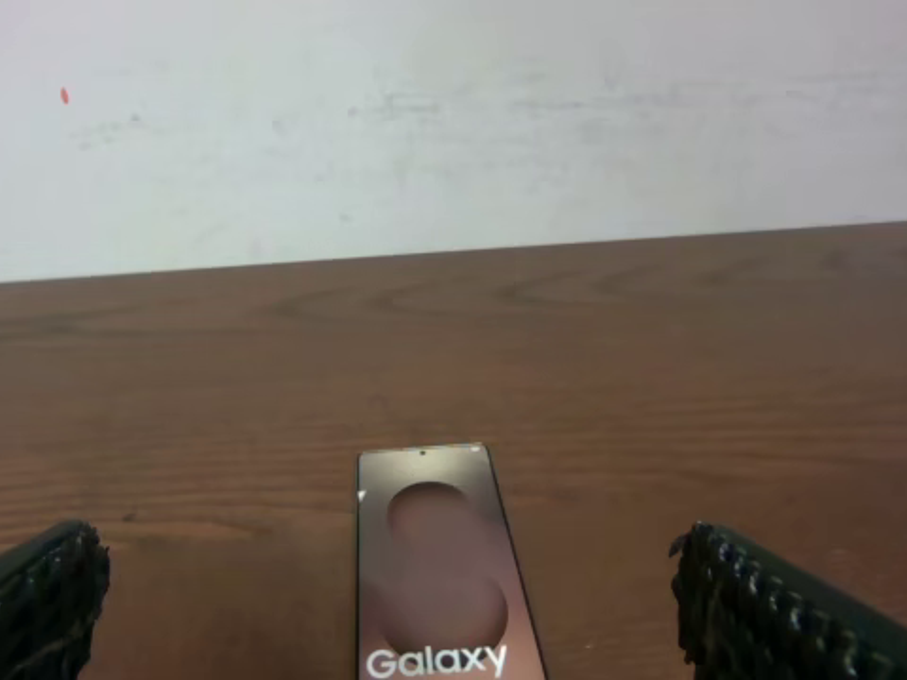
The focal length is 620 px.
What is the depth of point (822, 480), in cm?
34.1
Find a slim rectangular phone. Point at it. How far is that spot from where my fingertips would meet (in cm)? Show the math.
Where the fingertips would meet: pixel (392, 557), depth ≈ 9.5 cm
Slim rectangular phone: pixel (441, 597), depth ≈ 27.1 cm
Forward = object depth - fingertip depth = 27.1 - 9.5 = 17.6 cm
Right of the fingertips ≈ 2.0 cm
Down from the fingertips ≈ 8.0 cm
Total distance = sqrt(forward^2 + right^2 + down^2) = sqrt(17.6^2 + 2.0^2 + 8.0^2) = 19.4 cm
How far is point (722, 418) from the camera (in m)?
0.391
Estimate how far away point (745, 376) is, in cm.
43.0
